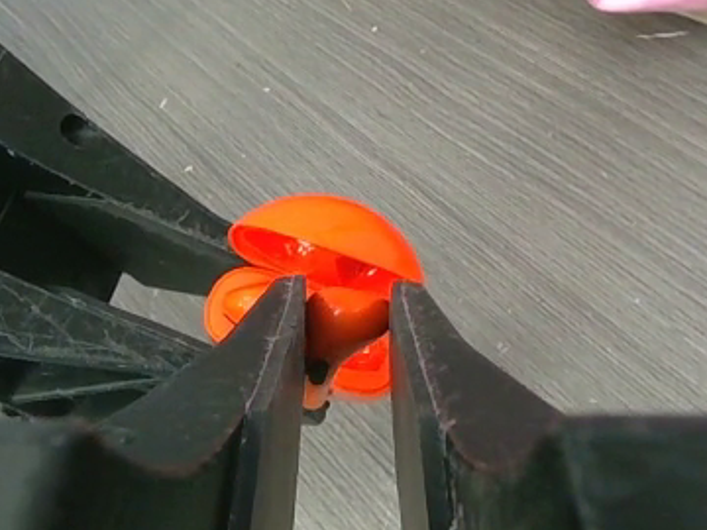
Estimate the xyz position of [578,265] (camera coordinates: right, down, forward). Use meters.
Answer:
(0.103, 0.000, 0.354)

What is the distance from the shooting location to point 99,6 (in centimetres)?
52.9

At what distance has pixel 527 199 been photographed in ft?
1.228

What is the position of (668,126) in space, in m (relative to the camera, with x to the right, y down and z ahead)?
(0.153, -0.067, 0.367)

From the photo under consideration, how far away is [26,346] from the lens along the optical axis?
16.4cm

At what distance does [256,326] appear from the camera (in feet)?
0.384

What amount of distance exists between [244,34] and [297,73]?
5.4 centimetres

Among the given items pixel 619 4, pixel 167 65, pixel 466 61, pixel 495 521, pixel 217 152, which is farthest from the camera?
pixel 167 65

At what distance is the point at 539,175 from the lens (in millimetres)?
377

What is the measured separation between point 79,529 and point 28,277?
17.3cm

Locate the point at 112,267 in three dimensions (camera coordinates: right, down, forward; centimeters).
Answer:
(-7.0, 0.1, 22.6)

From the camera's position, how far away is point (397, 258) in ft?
0.567

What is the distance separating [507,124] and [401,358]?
30.9 cm

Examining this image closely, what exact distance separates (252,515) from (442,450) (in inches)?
0.88

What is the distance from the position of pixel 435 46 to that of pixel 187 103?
0.154 meters

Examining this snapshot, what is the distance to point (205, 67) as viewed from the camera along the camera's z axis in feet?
1.554

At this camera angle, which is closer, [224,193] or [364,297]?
[364,297]

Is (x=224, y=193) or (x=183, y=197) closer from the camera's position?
(x=183, y=197)

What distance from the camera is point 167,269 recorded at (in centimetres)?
21.1

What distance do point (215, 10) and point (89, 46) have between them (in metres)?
0.094

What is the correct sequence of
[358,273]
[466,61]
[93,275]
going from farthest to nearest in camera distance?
[466,61]
[93,275]
[358,273]

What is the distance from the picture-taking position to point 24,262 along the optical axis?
0.652 feet
